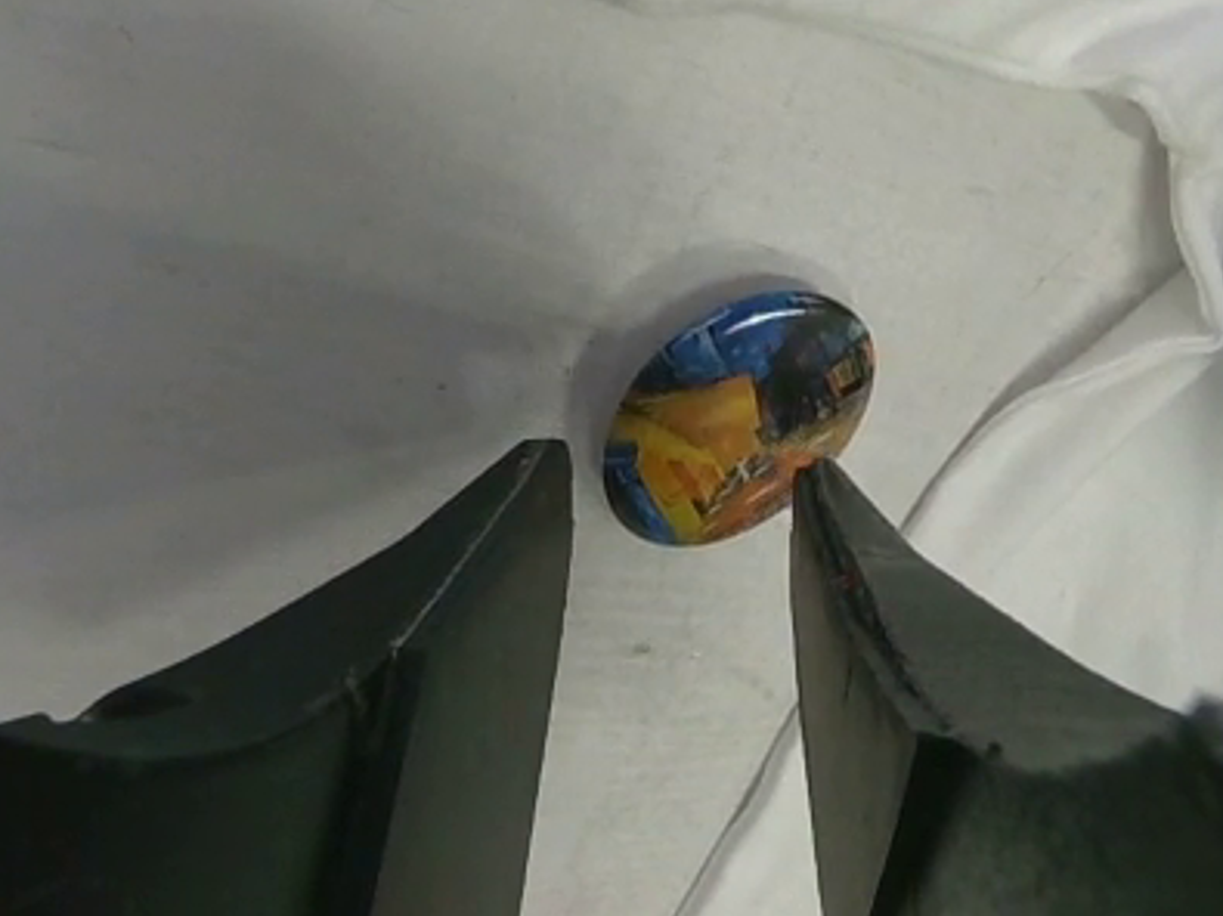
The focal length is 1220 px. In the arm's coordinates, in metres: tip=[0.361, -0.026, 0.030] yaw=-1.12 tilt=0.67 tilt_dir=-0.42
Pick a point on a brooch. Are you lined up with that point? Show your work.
Brooch: at (738, 416)
Going straight down, the gripper lands at: (637, 441)
Offset right in the picture: about 0.014 m
Offset up in the picture: about 0.001 m
Picture right, in the arm's axes = (cos(yaw), sin(yaw)) = (cos(-1.12), sin(-1.12)) = (0.436, -0.900)
Picture up, in the arm's axes = (-sin(yaw), cos(yaw)) = (0.900, 0.436)
Move = offset right * picture right + offset up * picture up = 0.014 * (0.436, -0.900) + 0.001 * (0.900, 0.436) = (0.007, -0.012) m
New position = tip + move = (0.361, -0.026) + (0.007, -0.012) = (0.368, -0.038) m
Length of the move = sqrt(0.007^2 + (-0.012)^2) = 0.014 m
Lined up (within 0.02 m)? 0.014 < 0.02, so yes
